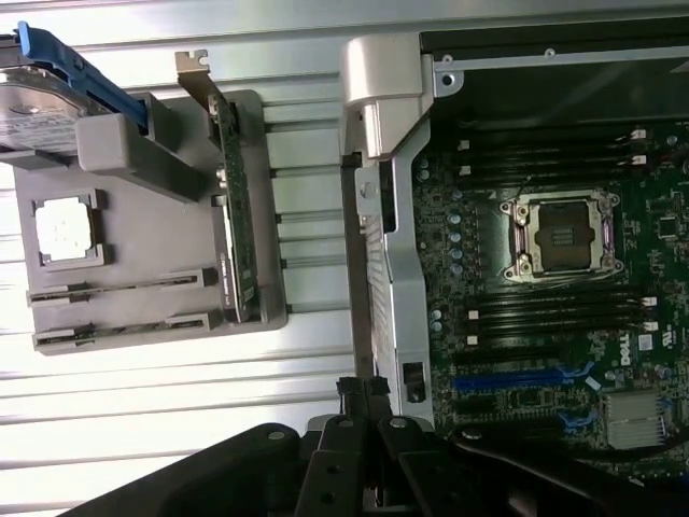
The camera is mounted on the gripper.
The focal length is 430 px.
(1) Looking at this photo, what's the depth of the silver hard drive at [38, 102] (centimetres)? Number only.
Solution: 24.6
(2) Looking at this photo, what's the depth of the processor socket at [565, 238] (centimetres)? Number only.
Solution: 35.2
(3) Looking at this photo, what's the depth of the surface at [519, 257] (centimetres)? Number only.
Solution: 35.2
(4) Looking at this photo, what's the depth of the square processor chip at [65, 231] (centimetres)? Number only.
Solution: 34.7
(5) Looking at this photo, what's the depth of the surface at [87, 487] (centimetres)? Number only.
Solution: 37.4
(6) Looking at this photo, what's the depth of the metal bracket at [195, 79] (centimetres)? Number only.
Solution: 25.3
